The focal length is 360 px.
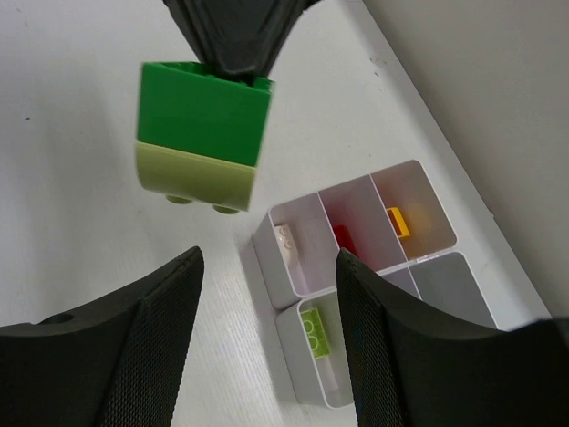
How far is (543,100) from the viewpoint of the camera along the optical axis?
1.561 feet

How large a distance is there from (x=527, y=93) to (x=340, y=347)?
1.415 ft

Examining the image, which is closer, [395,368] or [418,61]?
[395,368]

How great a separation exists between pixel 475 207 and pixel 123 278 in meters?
0.504

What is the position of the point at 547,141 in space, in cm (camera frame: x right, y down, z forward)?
(35.8, -9.7, 48.2)

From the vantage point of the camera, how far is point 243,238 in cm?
40.6

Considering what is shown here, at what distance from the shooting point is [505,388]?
0.043m

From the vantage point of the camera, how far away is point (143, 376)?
87 millimetres

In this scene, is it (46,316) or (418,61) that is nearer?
(46,316)

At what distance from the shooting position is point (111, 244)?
1.168 feet

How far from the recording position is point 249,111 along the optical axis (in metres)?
0.089

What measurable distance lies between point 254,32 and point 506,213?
0.559 m

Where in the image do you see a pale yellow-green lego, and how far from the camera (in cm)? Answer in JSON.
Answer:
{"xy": [196, 180], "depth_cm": 9.8}

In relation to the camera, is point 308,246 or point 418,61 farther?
point 418,61

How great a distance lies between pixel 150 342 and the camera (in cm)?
9.1

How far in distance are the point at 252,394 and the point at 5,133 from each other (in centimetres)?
36.6

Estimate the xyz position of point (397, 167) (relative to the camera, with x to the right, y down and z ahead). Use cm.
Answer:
(11.2, -4.6, 35.6)

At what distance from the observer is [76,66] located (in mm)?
426

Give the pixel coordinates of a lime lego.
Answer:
[312, 329]
